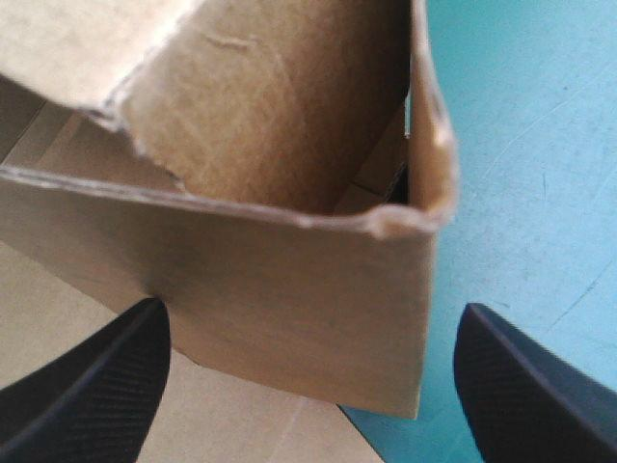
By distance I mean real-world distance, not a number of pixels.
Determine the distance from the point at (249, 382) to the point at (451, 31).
228 millimeters.
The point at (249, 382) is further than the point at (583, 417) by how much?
168 millimeters.
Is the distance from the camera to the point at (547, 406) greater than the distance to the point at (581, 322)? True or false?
False.
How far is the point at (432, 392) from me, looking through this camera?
219 millimeters.
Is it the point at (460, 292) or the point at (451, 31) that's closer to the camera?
The point at (460, 292).
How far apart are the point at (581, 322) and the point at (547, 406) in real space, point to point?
157 millimeters.
